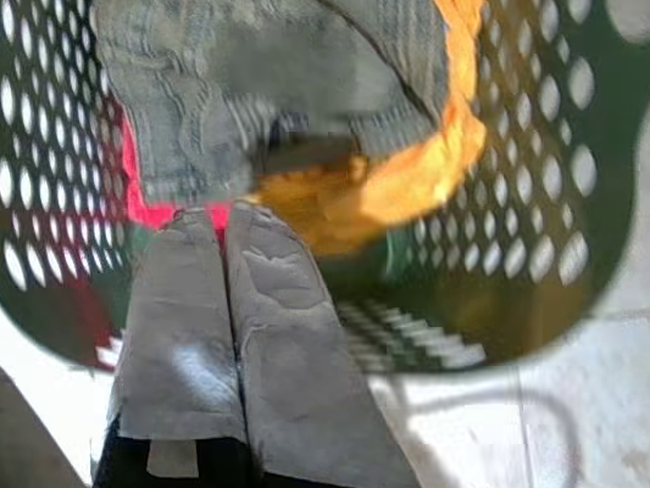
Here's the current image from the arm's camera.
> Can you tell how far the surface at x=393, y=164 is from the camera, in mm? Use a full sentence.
The surface at x=393, y=164 has a depth from the camera of 497 millimetres.
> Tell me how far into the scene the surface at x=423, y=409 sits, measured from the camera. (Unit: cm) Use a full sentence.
From the viewpoint of this photo, the surface at x=423, y=409 is 66.3 centimetres away.
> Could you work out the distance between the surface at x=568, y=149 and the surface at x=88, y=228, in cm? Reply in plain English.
Straight-line distance, the surface at x=568, y=149 to the surface at x=88, y=228: 26.9 centimetres.
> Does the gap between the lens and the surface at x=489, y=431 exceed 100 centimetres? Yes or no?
no
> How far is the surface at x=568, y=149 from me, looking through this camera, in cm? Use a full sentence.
Seen from the camera, the surface at x=568, y=149 lies at a depth of 41.2 centimetres.
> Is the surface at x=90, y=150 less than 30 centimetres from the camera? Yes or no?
no
